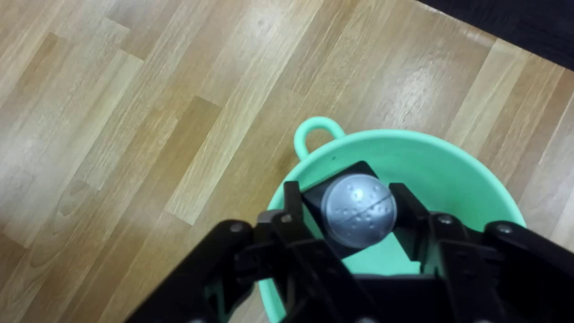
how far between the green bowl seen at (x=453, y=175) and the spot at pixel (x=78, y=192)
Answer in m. 0.28m
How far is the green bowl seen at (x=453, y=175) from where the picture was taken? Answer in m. 0.20m
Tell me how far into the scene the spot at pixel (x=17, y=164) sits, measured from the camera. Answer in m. 0.27m
